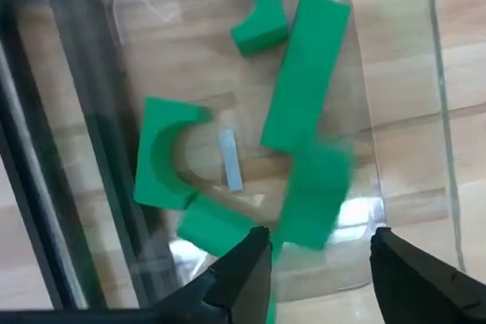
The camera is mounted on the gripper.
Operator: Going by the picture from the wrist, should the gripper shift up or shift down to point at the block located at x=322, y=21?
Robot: up
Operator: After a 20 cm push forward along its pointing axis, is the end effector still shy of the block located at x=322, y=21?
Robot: No.
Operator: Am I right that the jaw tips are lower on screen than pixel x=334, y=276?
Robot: No.
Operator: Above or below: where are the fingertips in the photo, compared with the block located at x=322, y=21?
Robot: Below.
